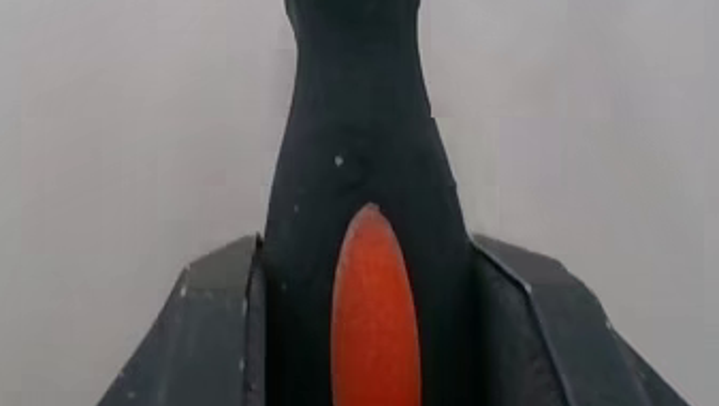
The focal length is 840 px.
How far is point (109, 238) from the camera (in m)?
0.133
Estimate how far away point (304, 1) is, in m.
0.095
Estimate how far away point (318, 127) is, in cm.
8.8
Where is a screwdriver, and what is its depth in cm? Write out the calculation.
Pixel: (374, 347)
Opposite edges: (268, 197), (454, 194)
Size in pixels = √((454 - 268)² + (197 - 194)²) = 186 px
Actual size ≈ 1.9 cm
Depth = focal length × actual size / size in pixels = 840 × 1.9 / 186 = 8.6 cm
